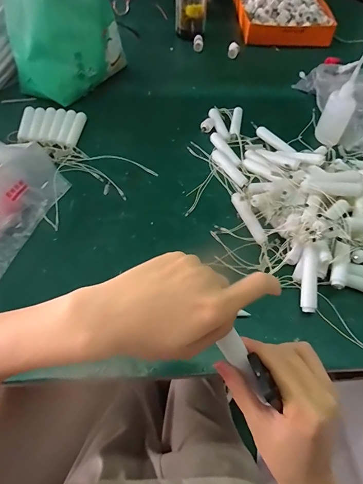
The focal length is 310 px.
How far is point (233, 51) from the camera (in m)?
0.780
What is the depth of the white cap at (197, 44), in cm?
81.1
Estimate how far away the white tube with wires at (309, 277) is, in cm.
41.1
